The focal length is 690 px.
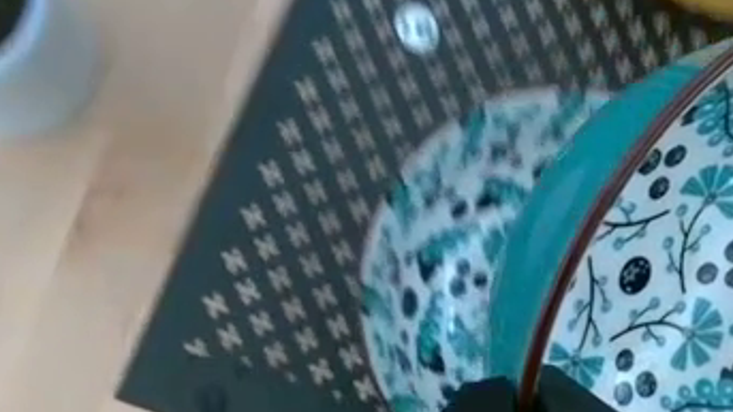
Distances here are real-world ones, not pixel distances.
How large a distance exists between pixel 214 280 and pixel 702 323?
6.20 inches

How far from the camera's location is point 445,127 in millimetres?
260

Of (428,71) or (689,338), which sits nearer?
(689,338)

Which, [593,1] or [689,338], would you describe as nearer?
[689,338]

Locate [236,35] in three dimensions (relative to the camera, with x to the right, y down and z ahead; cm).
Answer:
(-7.4, -9.8, 42.4)

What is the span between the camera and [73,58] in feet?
1.215

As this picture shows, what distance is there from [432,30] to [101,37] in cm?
22.9

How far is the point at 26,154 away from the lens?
1.312 ft

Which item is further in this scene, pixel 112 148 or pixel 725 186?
pixel 112 148

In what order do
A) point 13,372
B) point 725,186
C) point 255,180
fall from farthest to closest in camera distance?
point 13,372
point 255,180
point 725,186

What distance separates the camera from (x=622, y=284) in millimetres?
149

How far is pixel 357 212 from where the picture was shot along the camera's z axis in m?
0.251

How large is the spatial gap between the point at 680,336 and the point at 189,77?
1.079 ft

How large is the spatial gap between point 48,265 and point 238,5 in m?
0.182

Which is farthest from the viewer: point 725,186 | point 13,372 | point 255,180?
point 13,372

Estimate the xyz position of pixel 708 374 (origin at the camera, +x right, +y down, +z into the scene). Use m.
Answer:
(0.082, 0.040, 0.156)

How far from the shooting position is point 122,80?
0.412 meters

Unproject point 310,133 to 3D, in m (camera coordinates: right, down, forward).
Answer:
(-0.019, -0.026, 0.256)

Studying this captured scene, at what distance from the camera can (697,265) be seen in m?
0.155

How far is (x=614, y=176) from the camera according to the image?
99mm

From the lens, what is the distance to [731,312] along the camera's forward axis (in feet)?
0.516

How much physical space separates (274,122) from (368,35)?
4.9 centimetres

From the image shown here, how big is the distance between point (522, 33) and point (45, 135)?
0.889ft
